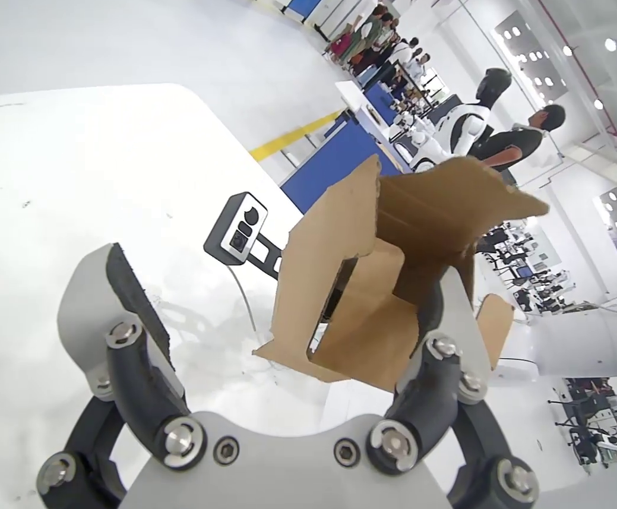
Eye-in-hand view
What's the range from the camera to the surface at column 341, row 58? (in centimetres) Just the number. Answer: 533
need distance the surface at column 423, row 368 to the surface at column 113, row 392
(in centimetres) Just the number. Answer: 8
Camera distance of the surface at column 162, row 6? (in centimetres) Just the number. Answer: 210
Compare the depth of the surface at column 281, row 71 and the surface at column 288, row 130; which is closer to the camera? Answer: surface at column 288, row 130
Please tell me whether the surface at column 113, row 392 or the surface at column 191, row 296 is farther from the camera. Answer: surface at column 191, row 296
